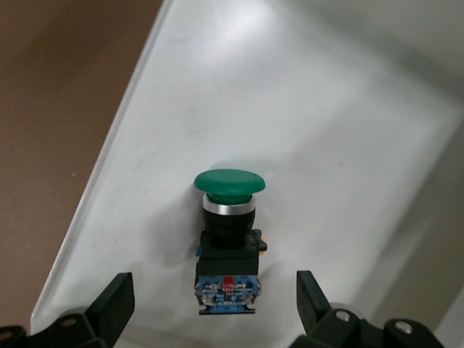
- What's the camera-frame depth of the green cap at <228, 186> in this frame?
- The depth is 147 mm.
